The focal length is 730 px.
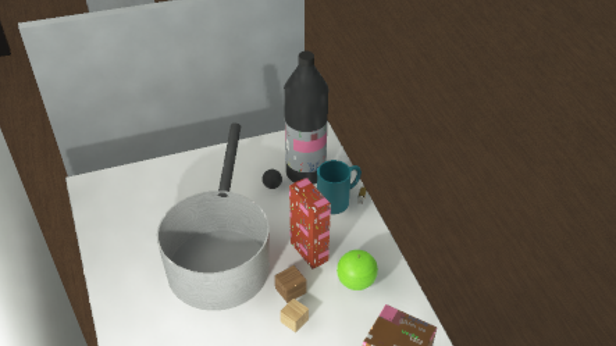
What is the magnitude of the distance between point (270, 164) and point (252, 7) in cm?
36.9

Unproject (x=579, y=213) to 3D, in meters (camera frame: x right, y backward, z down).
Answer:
(1.055, -2.751, 0.157)

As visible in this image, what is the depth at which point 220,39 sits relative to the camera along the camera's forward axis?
5.710 ft

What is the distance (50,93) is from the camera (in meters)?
1.696

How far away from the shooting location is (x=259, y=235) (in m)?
1.450

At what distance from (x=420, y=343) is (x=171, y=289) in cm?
66.2

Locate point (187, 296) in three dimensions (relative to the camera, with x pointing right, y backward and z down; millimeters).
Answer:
(-219, -1354, 226)

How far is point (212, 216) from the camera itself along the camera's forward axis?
1.465 metres

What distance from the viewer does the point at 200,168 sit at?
1629 mm

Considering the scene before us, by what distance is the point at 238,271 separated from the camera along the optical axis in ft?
4.265

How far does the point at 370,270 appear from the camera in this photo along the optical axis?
135.5cm

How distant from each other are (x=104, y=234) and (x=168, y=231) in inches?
6.56

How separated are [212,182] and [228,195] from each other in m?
0.184

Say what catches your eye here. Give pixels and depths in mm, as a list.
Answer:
- pot (216, 243): 1473 mm
- cube (291, 284): 1355 mm
- bottle (305, 120): 1463 mm
- box (309, 223): 1350 mm

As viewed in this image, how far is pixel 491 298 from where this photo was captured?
8.102 feet
